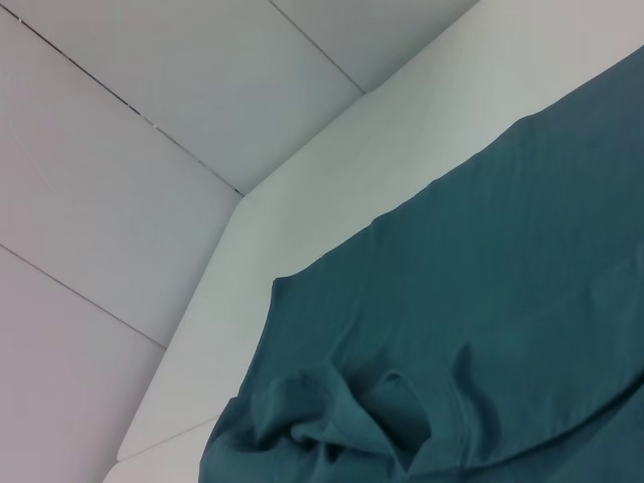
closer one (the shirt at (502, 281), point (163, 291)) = The shirt at (502, 281).
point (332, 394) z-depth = 0.54 metres.
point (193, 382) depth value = 0.85 metres.
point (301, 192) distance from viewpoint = 1.02 metres.
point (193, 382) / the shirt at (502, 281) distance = 0.53 metres.
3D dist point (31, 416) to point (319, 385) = 0.56 metres.
